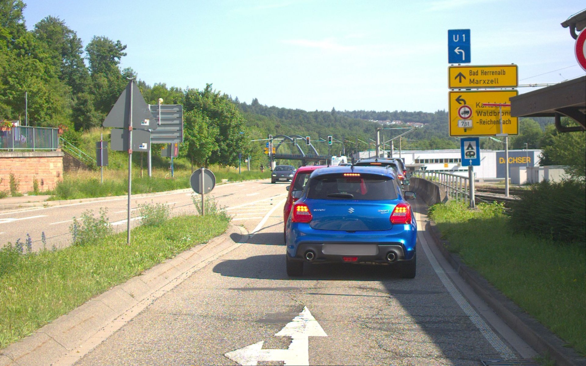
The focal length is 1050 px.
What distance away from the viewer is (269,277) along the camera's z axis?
13.6 metres

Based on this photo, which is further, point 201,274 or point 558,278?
point 201,274

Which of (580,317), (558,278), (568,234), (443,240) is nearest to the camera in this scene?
(580,317)

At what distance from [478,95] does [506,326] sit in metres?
18.1

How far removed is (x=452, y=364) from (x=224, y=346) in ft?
6.07

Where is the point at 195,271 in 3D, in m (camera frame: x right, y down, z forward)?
(-1.29, 1.24, 14.16)

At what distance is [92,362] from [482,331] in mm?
3543

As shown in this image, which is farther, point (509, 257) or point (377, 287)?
point (509, 257)

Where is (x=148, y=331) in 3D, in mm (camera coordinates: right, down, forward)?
(-1240, 1318, 9120)

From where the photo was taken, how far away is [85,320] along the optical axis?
9.12 meters

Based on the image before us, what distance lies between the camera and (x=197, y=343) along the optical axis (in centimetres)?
865

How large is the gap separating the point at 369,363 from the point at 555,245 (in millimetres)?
8549

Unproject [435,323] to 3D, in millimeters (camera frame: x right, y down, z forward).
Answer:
(1364, 1356, 9885)

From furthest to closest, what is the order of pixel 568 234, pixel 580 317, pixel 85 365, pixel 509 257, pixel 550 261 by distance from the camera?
pixel 568 234 > pixel 509 257 > pixel 550 261 > pixel 580 317 > pixel 85 365

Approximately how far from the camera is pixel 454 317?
1025 cm

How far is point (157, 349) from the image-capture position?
826 cm

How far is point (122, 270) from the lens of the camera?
1200 centimetres

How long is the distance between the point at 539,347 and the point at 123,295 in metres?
4.38

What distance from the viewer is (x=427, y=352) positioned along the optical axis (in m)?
8.40

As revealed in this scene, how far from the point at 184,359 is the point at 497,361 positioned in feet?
7.90

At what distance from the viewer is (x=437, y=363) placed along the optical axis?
312 inches

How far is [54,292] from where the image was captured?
10.1 m

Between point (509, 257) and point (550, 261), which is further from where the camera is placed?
point (509, 257)
